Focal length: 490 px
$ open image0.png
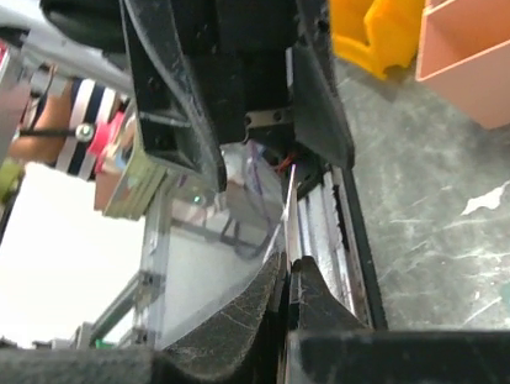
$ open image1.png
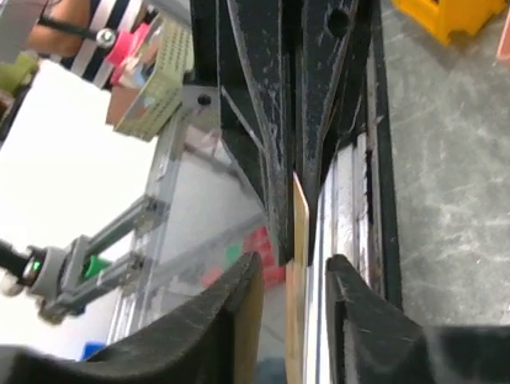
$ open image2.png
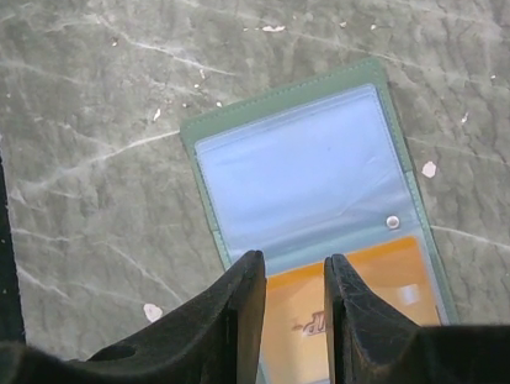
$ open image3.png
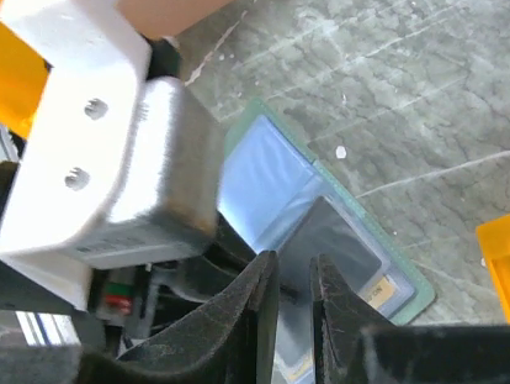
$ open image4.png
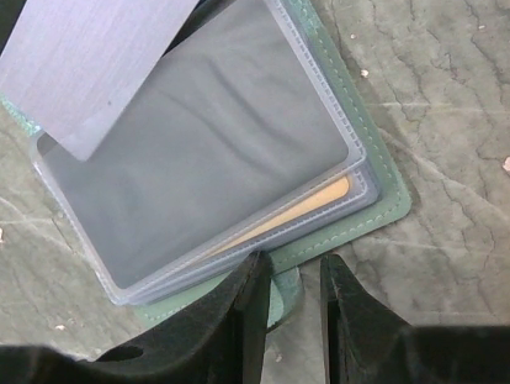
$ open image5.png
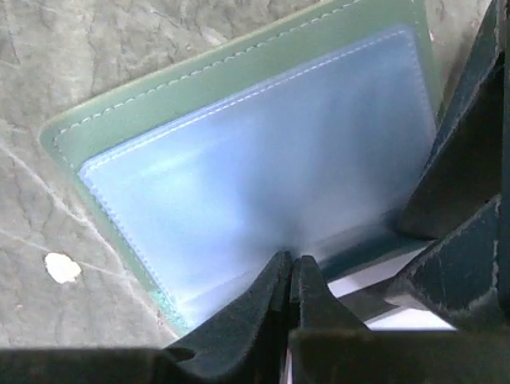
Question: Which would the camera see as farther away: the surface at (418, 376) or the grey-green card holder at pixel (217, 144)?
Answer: grey-green card holder at pixel (217, 144)

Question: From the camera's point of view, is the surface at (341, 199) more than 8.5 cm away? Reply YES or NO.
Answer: YES

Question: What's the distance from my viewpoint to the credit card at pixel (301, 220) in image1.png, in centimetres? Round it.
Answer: 16

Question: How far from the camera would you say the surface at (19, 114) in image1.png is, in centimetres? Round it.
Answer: 280

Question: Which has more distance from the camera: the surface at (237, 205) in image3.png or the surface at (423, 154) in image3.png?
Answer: surface at (237, 205) in image3.png

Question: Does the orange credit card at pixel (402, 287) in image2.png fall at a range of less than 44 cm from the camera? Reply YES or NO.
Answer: YES

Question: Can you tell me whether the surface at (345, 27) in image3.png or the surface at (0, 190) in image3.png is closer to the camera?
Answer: surface at (0, 190) in image3.png

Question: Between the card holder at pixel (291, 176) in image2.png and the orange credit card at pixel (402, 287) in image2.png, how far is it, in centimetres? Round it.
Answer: 7

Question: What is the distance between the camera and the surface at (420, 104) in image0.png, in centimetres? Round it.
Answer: 47

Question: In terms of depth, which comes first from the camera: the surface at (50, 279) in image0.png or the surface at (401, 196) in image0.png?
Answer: surface at (401, 196) in image0.png

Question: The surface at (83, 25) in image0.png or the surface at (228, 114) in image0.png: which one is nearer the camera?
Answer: surface at (228, 114) in image0.png

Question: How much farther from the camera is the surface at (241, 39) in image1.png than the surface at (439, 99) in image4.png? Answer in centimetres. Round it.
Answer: 3

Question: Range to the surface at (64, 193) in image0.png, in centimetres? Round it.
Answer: 270

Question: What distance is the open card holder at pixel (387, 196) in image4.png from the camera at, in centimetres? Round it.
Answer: 14

